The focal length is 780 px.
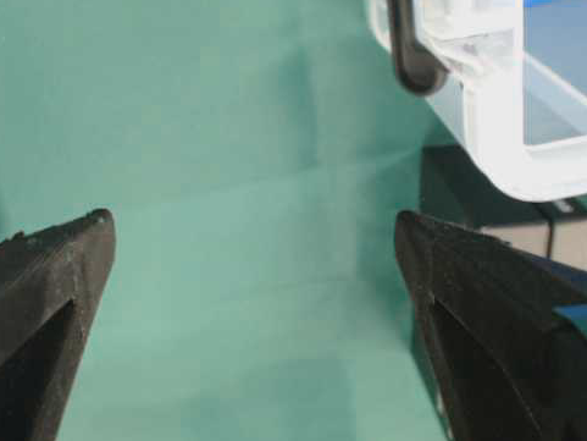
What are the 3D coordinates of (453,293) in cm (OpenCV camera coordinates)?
(2.6, 1.2, 13.0)

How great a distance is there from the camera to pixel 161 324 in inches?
17.64

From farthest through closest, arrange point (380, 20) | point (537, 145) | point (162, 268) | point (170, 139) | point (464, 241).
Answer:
point (162, 268) > point (170, 139) > point (380, 20) > point (537, 145) > point (464, 241)

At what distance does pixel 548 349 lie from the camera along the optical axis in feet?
0.316

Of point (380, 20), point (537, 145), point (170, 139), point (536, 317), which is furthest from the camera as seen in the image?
point (170, 139)

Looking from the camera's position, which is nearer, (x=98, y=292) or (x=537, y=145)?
(x=98, y=292)

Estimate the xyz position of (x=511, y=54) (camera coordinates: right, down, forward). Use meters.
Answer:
(0.063, -0.048, 0.227)

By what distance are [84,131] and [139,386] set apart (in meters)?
0.169

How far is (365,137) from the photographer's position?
41.3 centimetres

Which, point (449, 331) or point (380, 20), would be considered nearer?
point (449, 331)

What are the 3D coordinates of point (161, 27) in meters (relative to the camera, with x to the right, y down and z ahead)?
(-0.062, -0.092, 0.364)

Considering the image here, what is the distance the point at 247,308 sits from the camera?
0.452 m

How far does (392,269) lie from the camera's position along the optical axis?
0.457 m

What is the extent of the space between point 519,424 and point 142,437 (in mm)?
399

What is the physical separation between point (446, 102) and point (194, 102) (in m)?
0.140

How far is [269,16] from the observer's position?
371 millimetres

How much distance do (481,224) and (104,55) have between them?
0.192 meters

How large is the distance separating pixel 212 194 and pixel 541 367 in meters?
0.324

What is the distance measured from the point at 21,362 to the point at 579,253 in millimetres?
288

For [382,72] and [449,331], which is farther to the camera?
[382,72]

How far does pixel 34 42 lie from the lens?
35.7cm

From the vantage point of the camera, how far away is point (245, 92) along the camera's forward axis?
0.387 metres

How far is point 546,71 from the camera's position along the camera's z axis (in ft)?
1.023
